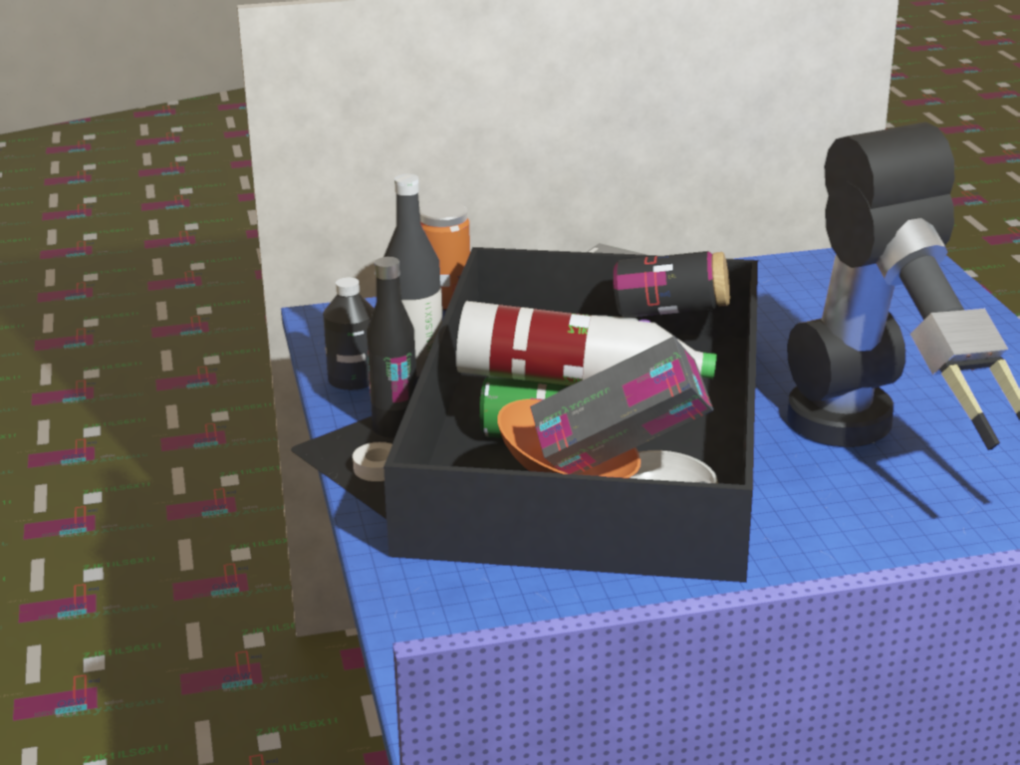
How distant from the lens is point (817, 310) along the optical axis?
238.2cm

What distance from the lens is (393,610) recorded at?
5.742 ft

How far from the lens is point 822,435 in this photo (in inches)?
80.13

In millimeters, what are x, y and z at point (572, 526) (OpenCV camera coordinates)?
(68, 157, 1783)

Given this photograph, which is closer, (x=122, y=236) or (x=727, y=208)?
(x=727, y=208)

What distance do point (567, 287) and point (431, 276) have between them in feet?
0.95

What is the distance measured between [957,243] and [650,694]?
333.8 cm

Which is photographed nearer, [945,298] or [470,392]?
[945,298]

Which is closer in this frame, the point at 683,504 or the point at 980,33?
the point at 683,504

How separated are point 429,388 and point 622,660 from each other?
700 millimetres

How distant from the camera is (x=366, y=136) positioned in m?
2.54

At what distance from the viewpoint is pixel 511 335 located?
1.97 meters

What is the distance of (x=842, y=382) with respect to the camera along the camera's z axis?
6.555 feet

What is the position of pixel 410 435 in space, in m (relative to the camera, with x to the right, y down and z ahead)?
(-0.114, 0.062, 1.882)

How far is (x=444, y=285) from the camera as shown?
2371 mm

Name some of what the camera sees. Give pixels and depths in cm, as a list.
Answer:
- bottle (553, 344): 196.2 cm

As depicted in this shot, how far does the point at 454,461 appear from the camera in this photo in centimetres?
201.4

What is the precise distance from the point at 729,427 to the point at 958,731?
66.6 centimetres
